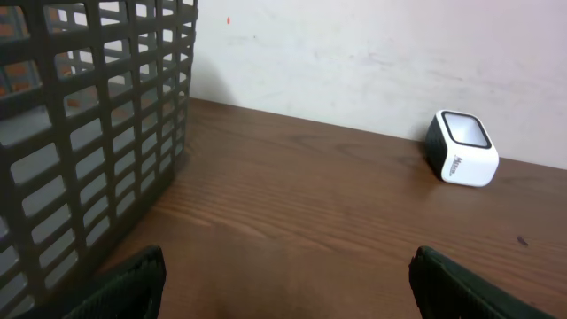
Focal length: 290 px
- hmm, the basket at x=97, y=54... left of my hand or right? Reply in plain English.
- Pretty sure it's left.
- How far does the hand need to go straight ahead to be even with the basket? Reply in plain English.
- About 11.4cm, forward only.
- Up or down, in the image from the gripper's camera, to point the fingers at the basket? Reply in plain English.
- Needs to go up.
